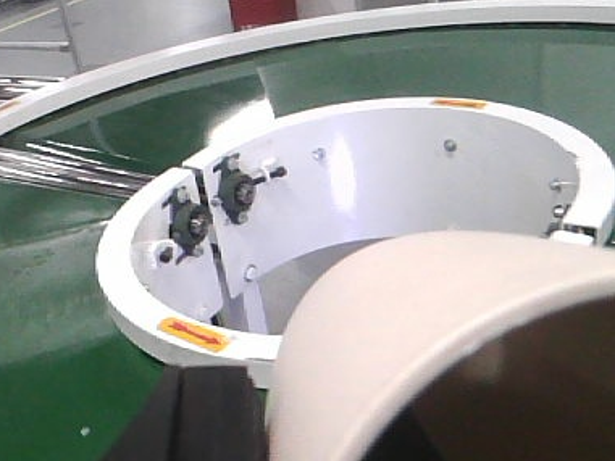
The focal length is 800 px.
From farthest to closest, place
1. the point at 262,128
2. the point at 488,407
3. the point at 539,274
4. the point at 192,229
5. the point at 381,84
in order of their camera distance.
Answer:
the point at 381,84
the point at 262,128
the point at 192,229
the point at 488,407
the point at 539,274

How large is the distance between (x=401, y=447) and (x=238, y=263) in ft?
3.64

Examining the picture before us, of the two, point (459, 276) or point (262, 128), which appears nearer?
point (459, 276)

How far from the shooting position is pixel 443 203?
1217mm

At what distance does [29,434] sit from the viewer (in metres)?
0.72

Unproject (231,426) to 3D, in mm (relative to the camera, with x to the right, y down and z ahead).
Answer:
(-10, 25, 102)

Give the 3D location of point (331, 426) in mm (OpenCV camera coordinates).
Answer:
(3, 23, 93)

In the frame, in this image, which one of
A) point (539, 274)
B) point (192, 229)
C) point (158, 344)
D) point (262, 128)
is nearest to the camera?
point (539, 274)

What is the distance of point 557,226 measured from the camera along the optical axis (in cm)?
84.6

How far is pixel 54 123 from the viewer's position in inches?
57.05

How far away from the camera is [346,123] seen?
3.959 feet

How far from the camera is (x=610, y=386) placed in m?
0.15

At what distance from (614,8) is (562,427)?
148.9cm

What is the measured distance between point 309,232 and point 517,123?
358 millimetres

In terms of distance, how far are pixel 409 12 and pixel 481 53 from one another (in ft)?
0.86

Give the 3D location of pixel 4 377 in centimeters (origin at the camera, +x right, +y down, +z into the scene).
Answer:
(-30.7, 15.0, 80.0)

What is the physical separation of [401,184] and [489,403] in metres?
1.07

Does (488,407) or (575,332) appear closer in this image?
(575,332)

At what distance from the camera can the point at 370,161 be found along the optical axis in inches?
48.29

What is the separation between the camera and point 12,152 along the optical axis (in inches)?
53.25

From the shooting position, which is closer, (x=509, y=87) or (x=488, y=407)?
(x=488, y=407)

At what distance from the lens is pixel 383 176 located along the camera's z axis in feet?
4.05
